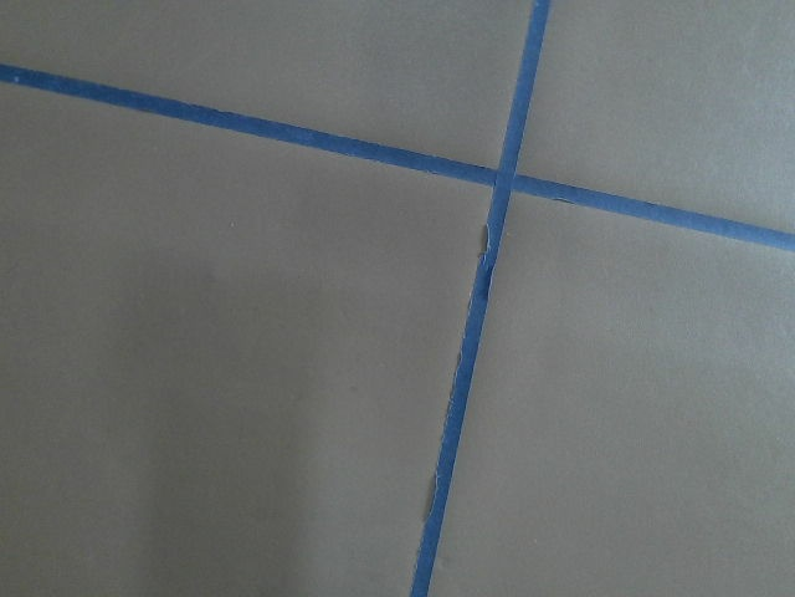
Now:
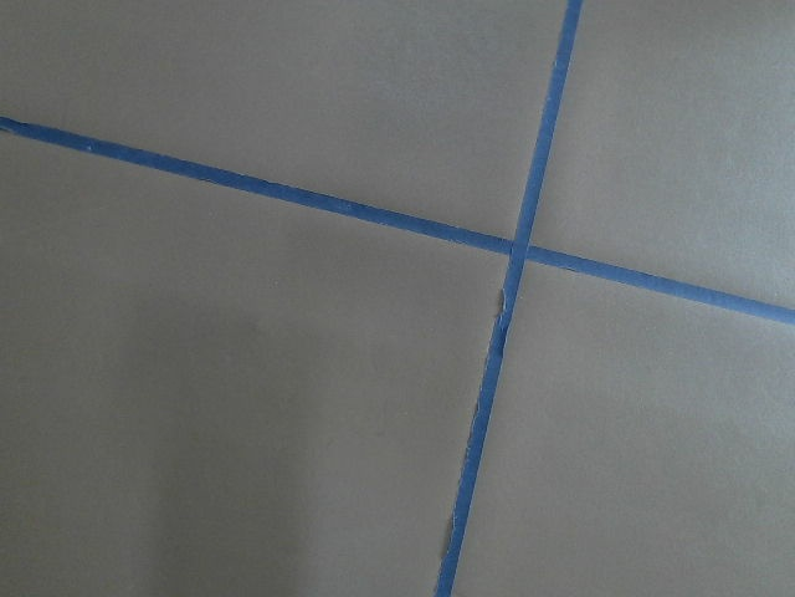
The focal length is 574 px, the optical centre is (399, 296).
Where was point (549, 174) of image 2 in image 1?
[538, 92]
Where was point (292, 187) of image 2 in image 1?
[245, 115]
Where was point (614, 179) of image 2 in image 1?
[612, 96]
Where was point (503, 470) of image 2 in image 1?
[490, 424]
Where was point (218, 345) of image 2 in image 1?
[171, 295]
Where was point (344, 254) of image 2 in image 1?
[307, 190]
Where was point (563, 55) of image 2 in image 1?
out of view
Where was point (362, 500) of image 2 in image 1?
[336, 460]
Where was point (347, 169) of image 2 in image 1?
[307, 93]
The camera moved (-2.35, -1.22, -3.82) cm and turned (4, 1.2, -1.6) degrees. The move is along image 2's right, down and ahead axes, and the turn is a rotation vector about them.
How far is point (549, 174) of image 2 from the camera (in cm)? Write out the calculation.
Match in image 1: (538, 92)
Lens distortion: small
Corrected for the turn = (538, 92) rotated by (-4, -1.2, 1.6) degrees = (527, 141)
Disparity in y = 141 − 174 = -33 px
Pixels from centre = 141 − 296 = -155 px
Depth = (focal length × move down − pixels from centre × move ahead) / disparity = (574 × (-1.22) − (-155) × (-3.82)) / (-33) = (-700.28 − 592.1) / (-33) = -1292.38 / (-33) = 39.2 cm
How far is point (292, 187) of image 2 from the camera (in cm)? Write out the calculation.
Match in image 1: (245, 115)
Lens distortion: small
Corrected for the turn = (245, 115) rotated by (-4, -1.2, 1.6) degrees = (240, 153)
Disparity in x = 240 − 292 = -52 px
Pixels from centre = 240 − 399 = -159 px
Depth = (focal length × move right − pixels from centre × move ahead) / disparity = (574 × (-2.35) − (-159) × (-3.82)) / (-52) = (-1348.9 − 607.38) / (-52) = -1956.28 / (-52) = 37.6 cm
